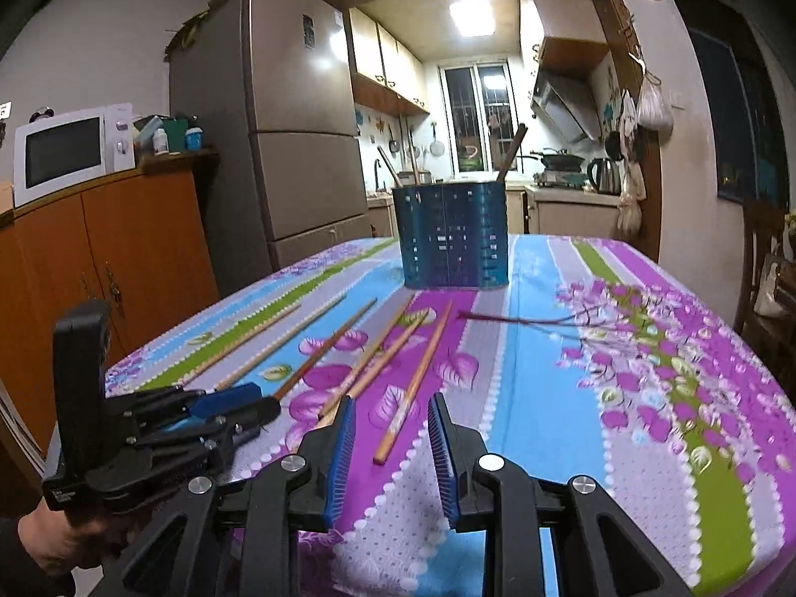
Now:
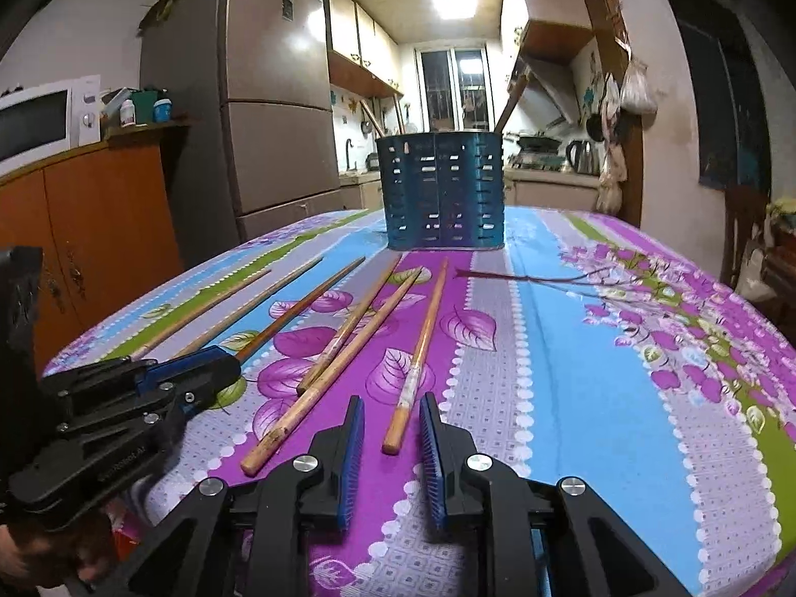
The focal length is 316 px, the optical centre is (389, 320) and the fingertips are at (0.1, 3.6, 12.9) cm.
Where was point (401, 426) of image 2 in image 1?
[387, 445]
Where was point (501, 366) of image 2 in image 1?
[472, 403]
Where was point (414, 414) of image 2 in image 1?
[399, 438]
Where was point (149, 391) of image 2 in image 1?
[203, 419]
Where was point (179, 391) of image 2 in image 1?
[230, 424]
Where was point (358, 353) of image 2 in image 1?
[366, 388]
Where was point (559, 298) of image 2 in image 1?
[541, 340]
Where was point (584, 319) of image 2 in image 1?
[557, 361]
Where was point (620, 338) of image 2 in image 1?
[584, 379]
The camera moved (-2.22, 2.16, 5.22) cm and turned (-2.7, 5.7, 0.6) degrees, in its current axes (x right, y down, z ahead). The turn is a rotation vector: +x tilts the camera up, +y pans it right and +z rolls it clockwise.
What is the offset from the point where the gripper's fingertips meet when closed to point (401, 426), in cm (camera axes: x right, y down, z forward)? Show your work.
Match in image 1: (387, 445)
Lens distortion: small
With the camera's turn undone = (387, 445) rotated by (2.7, -5.7, -0.6) degrees = (357, 429)
Shift in x = 357 − 401 = -44 px
Pixels from centre = 357 − 389 = -32 px
Depth = (focal length × move right − pixels from centre × move ahead) / shift = (316 × (-2.22) − (-32) × 5.22) / (-44) = (-701.52 − (-167.04)) / (-44) = -534.48 / (-44) = 12.1 cm
Right of the camera ≈ 0.5 cm
Down from the camera ≈ 4.3 cm
Offset = (right, down, depth) − fingertips = (0.5, 4.3, 12.1) − (0.1, 3.6, 12.9) = (0.4, 0.7, -0.8) cm
Would the fingertips close on that exact spot? yes
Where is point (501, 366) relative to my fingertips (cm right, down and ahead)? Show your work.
Match in image 1: (472, 403)
Lens distortion: small
With the camera's turn undone = (472, 403) rotated by (2.7, -5.7, -0.6) degrees = (439, 385)
Shift in x = 439 − 501 = -62 px
Pixels from centre = 439 − 389 = 50 px
Depth = (focal length × move right − pixels from centre × move ahead) / shift = (316 × (-2.22) − 50 × 5.22) / (-62) = (-701.52 − 261) / (-62) = -962.52 / (-62) = 15.5 cm
Right of the camera ≈ 5.8 cm
Down from the camera ≈ 2.4 cm
Offset = (right, down, depth) − fingertips = (5.8, 2.4, 15.5) − (0.1, 3.6, 12.9) = (5.7, -1.2, 2.6) cm
Would the fingertips close on that exact spot? no
